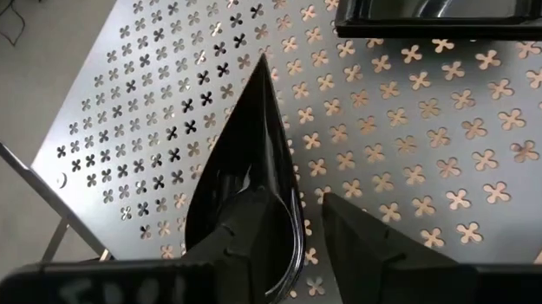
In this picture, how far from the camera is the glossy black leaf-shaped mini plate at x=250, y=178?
11.1 centimetres

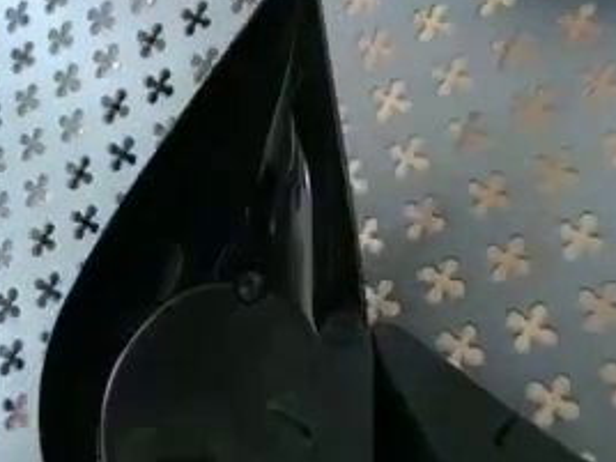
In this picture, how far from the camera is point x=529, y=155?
12.8 centimetres

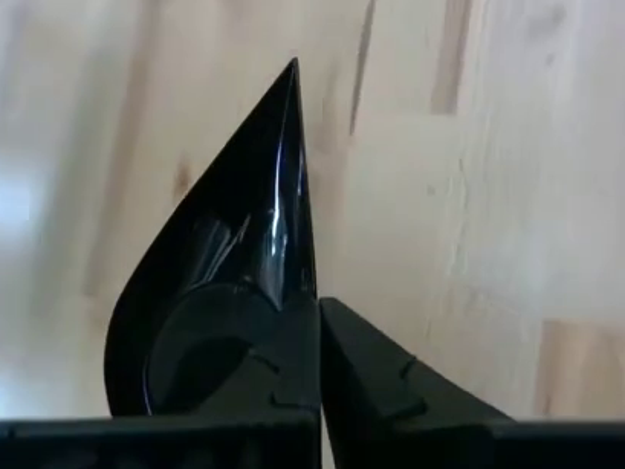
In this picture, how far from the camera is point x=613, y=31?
21.4 centimetres

